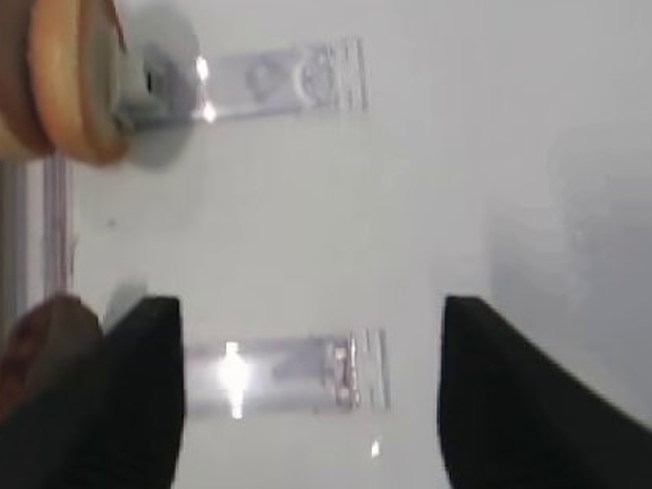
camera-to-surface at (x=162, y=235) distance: 0.41 metres.
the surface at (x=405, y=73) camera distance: 0.40 metres.
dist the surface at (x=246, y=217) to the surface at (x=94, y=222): 0.08 metres.
